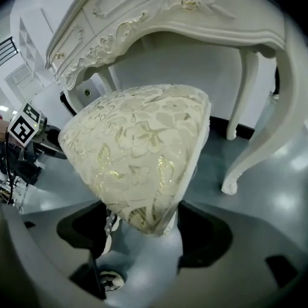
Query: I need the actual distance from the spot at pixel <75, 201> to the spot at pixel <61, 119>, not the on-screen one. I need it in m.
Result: Approx. 0.851 m
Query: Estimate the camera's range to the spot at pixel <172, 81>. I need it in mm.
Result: Approx. 516 mm
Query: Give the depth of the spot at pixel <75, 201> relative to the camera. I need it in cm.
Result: Approx. 46.8 cm
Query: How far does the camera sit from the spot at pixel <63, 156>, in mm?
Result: Approx. 179 mm
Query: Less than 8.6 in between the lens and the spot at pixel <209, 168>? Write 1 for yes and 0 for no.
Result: 0
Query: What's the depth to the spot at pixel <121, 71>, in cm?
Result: Approx. 54.0 cm
